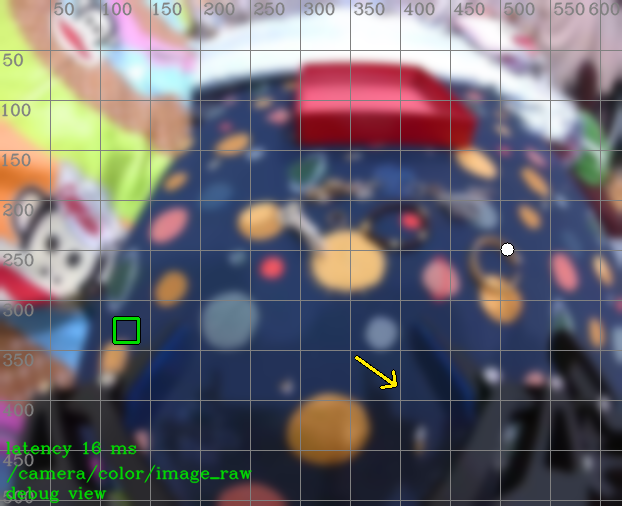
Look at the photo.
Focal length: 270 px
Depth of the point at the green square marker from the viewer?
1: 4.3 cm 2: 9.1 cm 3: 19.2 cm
3
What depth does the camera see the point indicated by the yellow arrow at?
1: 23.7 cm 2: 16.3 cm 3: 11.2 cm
2
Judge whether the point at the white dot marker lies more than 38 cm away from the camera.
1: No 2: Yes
1
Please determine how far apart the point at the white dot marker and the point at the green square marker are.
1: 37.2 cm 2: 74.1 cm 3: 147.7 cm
1
